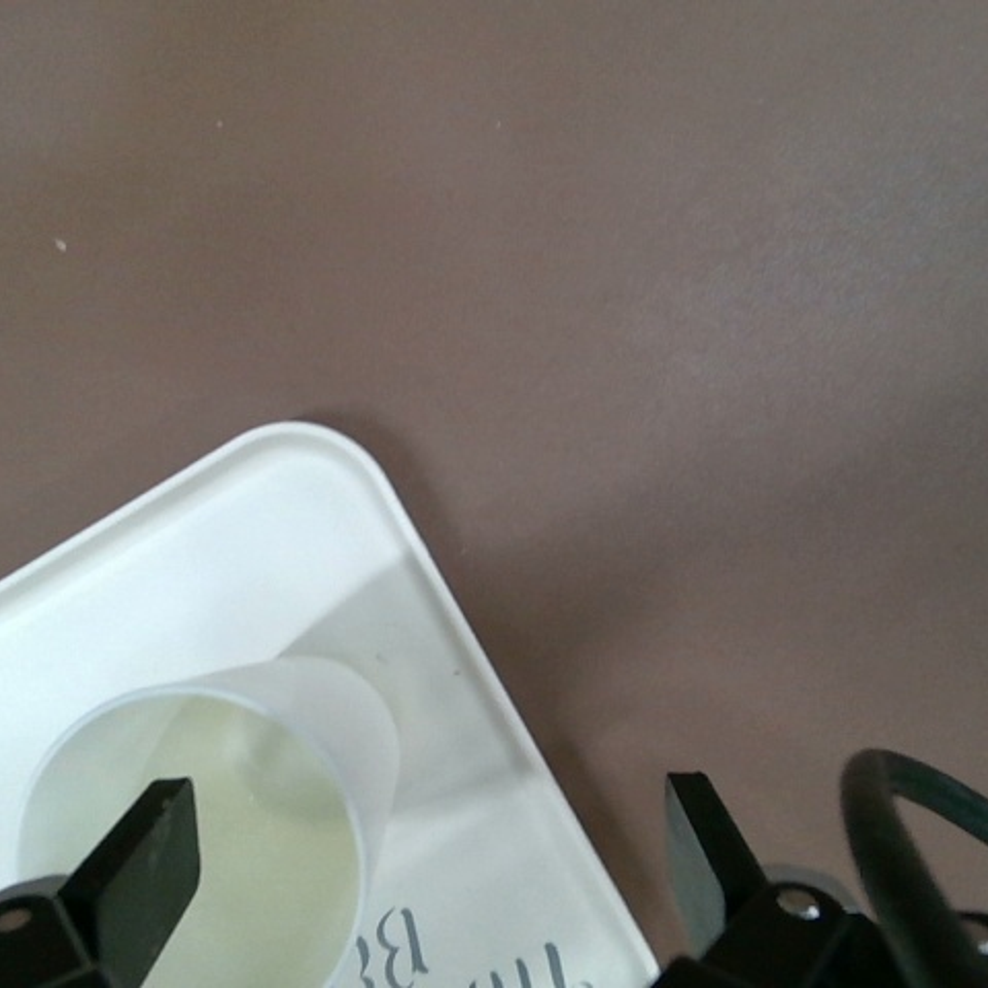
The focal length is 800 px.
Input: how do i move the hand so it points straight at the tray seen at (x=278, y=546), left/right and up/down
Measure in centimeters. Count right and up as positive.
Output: (-5.1, +3.5)
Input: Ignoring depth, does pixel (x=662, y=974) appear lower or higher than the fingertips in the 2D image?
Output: Lower
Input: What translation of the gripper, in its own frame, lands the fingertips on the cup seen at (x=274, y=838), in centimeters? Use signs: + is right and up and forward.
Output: (-5.1, -5.2, +7.1)
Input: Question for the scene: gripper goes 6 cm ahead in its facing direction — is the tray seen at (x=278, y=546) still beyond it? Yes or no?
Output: Yes
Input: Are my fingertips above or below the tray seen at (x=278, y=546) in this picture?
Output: Below
